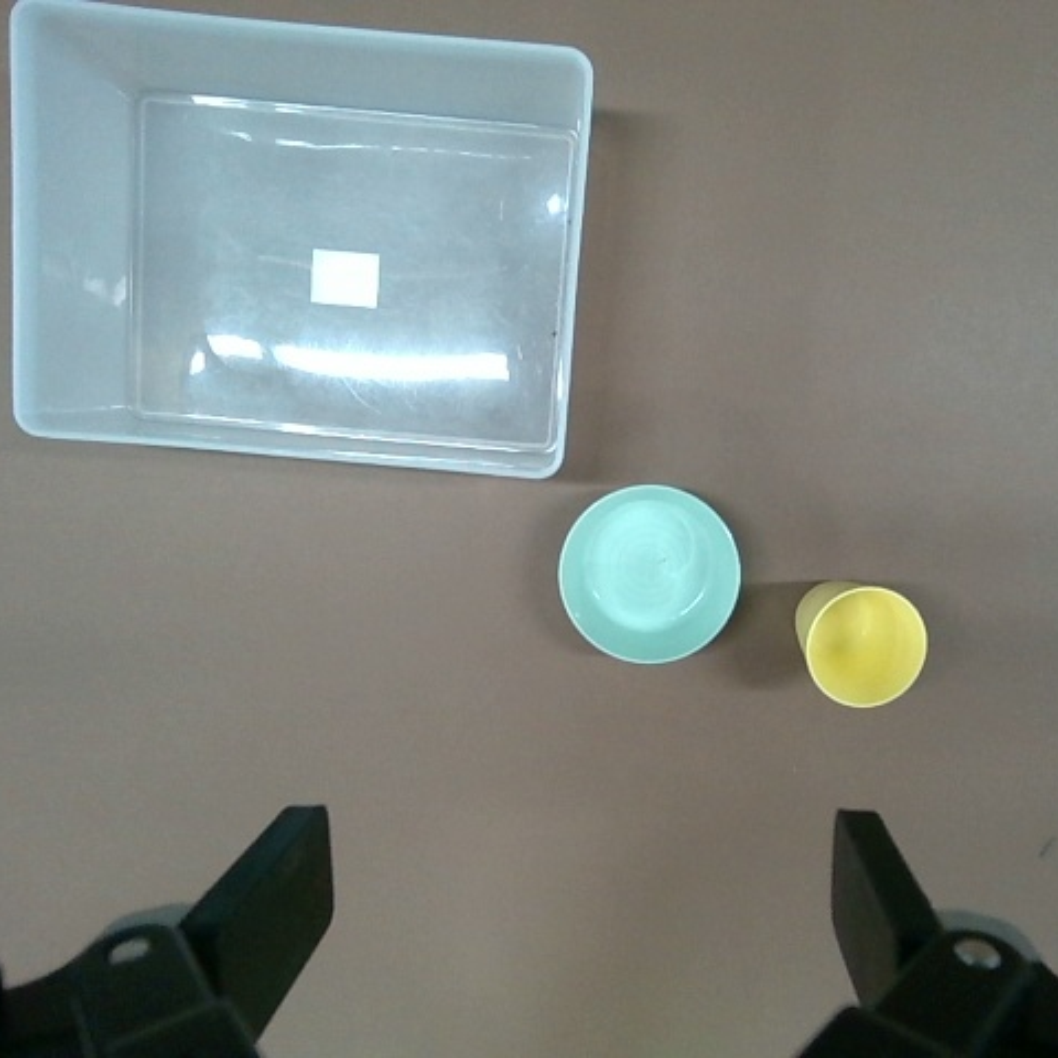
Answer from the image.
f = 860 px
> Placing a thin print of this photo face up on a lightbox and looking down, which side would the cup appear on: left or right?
Right.
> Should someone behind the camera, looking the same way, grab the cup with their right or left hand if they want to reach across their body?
Left.
